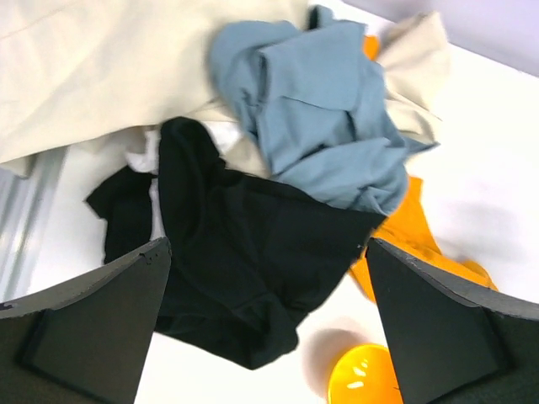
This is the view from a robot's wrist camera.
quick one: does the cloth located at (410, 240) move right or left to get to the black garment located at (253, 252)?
left
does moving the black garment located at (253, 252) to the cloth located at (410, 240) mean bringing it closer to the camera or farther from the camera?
farther
